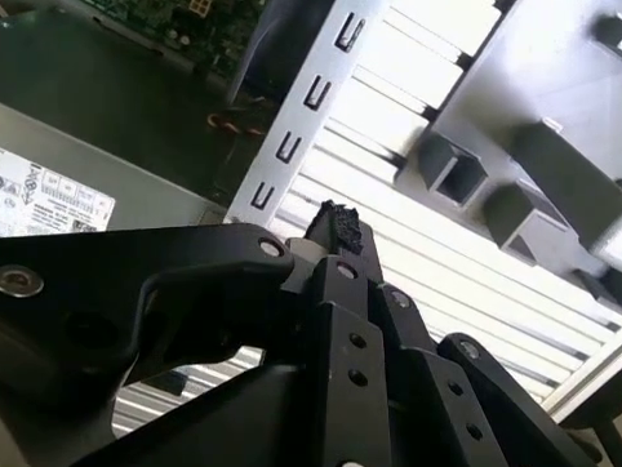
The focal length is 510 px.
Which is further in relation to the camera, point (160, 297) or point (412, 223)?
point (412, 223)

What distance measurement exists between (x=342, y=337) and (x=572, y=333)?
1.400 feet

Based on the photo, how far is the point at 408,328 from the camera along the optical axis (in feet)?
0.362

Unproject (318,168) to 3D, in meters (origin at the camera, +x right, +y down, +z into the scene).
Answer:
(0.005, -0.047, 0.372)

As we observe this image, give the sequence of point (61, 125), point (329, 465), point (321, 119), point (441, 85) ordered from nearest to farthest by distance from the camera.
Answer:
1. point (329, 465)
2. point (321, 119)
3. point (61, 125)
4. point (441, 85)

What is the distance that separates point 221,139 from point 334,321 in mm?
195

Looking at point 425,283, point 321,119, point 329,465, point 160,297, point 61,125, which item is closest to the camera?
point 329,465

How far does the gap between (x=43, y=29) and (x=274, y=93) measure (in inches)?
6.32

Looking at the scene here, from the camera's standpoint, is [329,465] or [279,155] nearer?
[329,465]

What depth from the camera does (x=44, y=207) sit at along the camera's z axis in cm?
21.9

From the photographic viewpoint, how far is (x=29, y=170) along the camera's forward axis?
0.211m

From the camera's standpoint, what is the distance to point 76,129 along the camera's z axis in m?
0.209

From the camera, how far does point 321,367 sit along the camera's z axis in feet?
0.264

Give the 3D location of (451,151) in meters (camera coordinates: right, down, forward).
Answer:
(0.091, -0.053, 0.331)

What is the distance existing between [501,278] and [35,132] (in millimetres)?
348

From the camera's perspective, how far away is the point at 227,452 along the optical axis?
66 mm

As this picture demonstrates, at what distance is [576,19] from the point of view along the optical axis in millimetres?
313

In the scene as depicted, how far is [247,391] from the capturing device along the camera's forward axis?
78 mm

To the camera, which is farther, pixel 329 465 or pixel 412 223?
pixel 412 223

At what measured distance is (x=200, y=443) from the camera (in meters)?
0.065

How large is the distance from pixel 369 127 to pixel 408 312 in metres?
0.257

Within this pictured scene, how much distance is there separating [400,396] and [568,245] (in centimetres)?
34.7

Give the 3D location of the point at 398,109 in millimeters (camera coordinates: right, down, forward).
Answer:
(59, -84, 349)
